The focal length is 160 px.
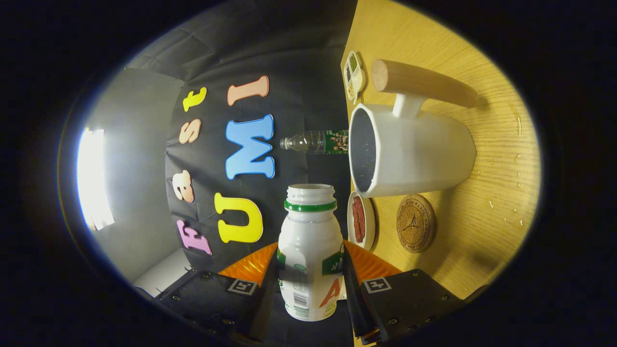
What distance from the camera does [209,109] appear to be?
2.489ft

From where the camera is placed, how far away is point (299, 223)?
9.9 cm

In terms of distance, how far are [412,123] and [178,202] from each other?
1269 millimetres

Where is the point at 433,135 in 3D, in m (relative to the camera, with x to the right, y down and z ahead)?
(0.068, -0.029, 0.067)

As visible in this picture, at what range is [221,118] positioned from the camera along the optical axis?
0.754m

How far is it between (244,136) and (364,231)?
2.475 ft

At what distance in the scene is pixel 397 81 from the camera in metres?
0.044

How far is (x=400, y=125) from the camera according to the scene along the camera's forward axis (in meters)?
0.069

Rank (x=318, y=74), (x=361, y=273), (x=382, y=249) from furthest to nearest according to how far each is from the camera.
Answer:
(x=318, y=74) > (x=382, y=249) > (x=361, y=273)

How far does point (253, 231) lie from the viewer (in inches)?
29.66

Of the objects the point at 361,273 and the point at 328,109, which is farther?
the point at 328,109

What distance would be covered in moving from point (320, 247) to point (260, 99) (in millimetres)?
897

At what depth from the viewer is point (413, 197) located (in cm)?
15.8

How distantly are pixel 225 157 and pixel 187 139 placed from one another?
1.350ft

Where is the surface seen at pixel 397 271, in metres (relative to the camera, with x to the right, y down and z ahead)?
(0.055, 0.069, 0.076)

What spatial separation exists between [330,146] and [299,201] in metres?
0.222

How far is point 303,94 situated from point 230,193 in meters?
0.712

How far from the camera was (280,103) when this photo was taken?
0.724 meters

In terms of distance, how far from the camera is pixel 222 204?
76.6 cm

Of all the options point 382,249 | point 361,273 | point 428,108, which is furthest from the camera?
point 382,249

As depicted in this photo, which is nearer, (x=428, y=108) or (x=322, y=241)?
(x=322, y=241)

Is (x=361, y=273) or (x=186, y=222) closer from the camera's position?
(x=361, y=273)

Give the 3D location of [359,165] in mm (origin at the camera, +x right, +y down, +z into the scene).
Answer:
(36, -13, 121)
